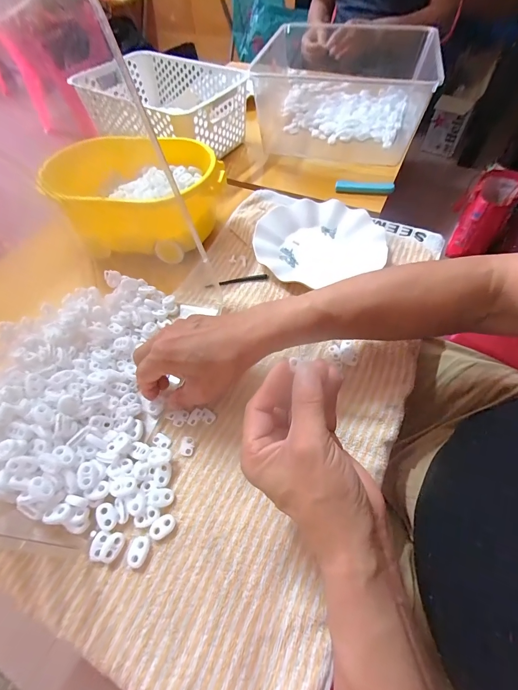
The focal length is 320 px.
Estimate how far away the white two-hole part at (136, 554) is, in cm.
27.1
